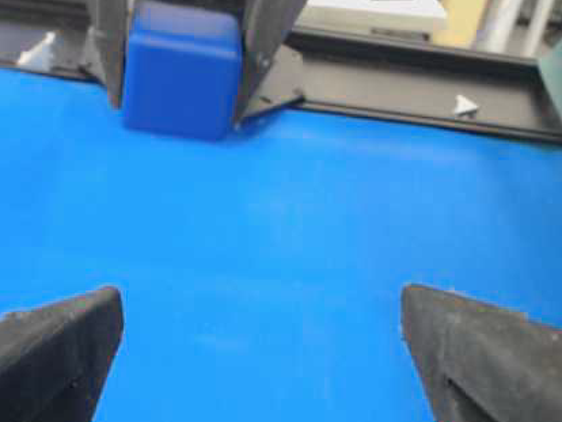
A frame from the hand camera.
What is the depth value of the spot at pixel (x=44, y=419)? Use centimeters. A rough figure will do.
13 cm.
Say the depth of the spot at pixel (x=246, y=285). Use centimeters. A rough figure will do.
58 cm.
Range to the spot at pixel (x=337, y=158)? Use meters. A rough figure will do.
About 0.72 m from the camera.
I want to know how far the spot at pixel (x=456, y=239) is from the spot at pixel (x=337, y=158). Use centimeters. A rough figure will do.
My estimate is 12 cm.
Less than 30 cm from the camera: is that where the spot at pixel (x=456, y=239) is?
no
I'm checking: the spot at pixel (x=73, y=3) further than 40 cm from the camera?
yes
